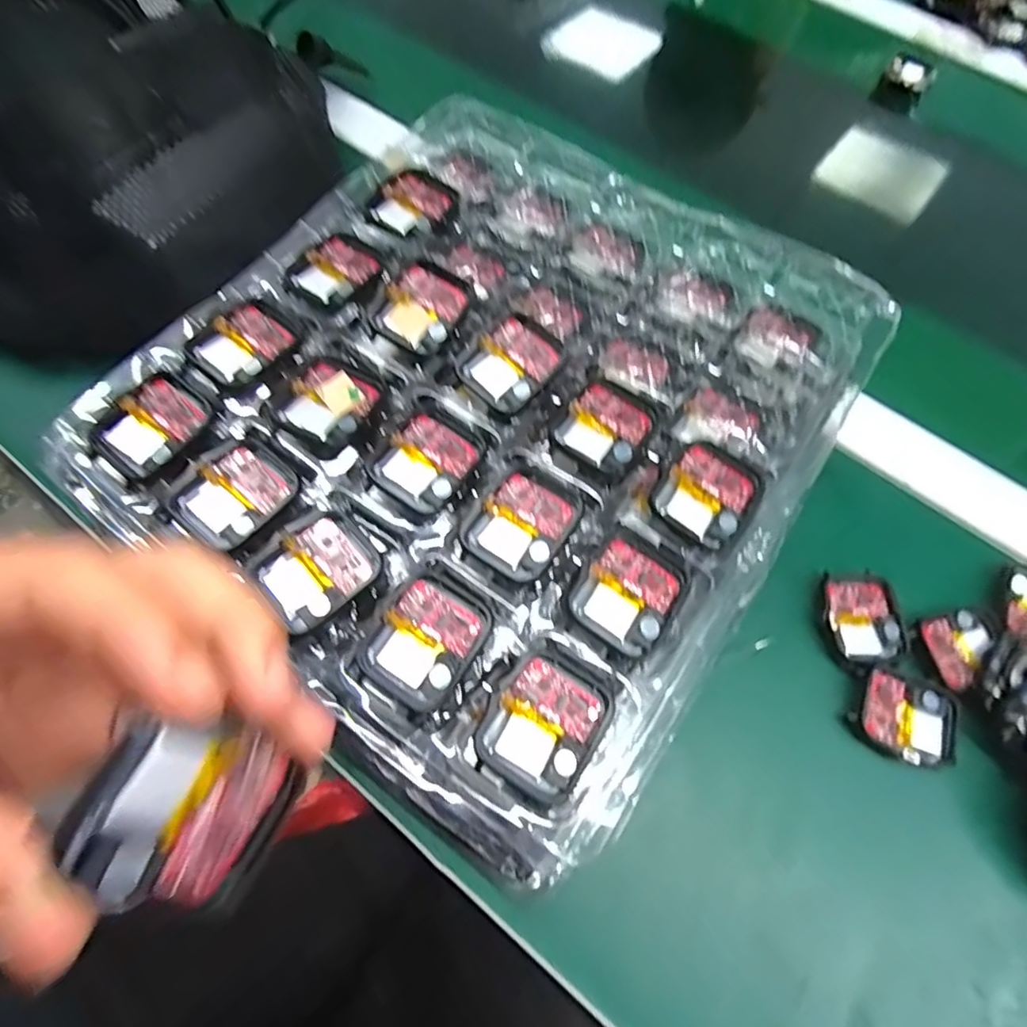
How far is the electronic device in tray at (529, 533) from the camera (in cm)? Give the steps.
Opposite edges: (553, 482), (492, 568)
True size ≈ 4.0 cm
Size in the image = √((553 - 492)² + (568 - 482)²) = 105 px
Focal length ≈ 580 px
Depth = focal length · true size / size in the image = 580 · 4.0 / 105 = 22.1 cm
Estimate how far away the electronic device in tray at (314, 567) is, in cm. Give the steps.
Opposite edges: (275, 607), (367, 538)
True size ≈ 4.2 cm
Size in the image = √((367 - 275)² + (607 - 538)²) = 115 px
Depth = focal length · true size / size in the image = 580 · 4.2 / 115 = 21.2 cm
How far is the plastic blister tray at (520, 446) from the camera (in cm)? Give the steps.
Opposite edges: (832, 257), (374, 779)
True size ≈ 31.1 cm
Size in the image = √((832 - 374)² + (779 - 257)²) = 694 px
Depth = focal length · true size / size in the image = 580 · 31.1 / 694 = 26.0 cm
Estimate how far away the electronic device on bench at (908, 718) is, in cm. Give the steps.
Opposite edges: (847, 714), (952, 760)
True size ≈ 5.3 cm
Size in the image = √((952 - 847)² + (760 - 714)²) = 115 px
Depth = focal length · true size / size in the image = 580 · 5.3 / 115 = 26.7 cm
